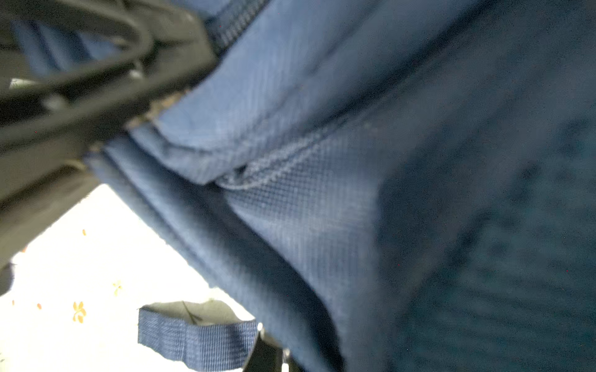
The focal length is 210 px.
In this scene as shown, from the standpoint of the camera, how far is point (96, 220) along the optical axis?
0.19 m

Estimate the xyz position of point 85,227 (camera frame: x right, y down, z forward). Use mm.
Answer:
(-188, 41, 194)

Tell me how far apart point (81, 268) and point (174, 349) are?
0.12 meters

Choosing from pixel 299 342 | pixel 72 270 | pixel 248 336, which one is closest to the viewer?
pixel 299 342

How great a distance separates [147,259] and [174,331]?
57mm

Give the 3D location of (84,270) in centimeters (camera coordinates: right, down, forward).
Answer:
(-18.3, 7.6, 18.7)

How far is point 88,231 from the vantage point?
19.2 cm

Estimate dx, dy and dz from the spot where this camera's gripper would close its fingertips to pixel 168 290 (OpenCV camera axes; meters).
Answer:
(-0.092, 0.030, 0.070)

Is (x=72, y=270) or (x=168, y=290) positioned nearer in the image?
(x=168, y=290)

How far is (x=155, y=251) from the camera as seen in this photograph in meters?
0.17

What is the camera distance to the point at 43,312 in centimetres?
19.2

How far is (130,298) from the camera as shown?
0.17 m

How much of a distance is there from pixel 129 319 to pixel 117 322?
1.2 cm

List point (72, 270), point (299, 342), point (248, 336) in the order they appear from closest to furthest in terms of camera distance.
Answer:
point (299, 342) → point (248, 336) → point (72, 270)

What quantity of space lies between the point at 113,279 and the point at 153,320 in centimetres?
5.2

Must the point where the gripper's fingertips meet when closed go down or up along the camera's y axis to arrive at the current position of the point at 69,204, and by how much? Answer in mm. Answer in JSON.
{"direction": "up", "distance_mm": 45}

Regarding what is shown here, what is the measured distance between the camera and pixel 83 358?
174 millimetres

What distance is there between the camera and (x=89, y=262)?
0.614ft

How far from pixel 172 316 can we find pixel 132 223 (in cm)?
8.1

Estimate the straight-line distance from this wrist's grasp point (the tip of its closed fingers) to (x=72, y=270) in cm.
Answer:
21.9

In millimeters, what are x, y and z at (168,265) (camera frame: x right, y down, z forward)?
(-95, 63, 167)

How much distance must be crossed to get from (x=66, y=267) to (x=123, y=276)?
6.7 cm

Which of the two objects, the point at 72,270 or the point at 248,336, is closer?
the point at 248,336

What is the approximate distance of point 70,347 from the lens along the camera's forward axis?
0.18 m

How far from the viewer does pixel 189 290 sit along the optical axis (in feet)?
0.52

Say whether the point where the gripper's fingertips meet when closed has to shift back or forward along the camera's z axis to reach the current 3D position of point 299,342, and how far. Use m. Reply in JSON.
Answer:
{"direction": "back", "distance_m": 0.046}

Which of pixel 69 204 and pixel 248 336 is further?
pixel 248 336
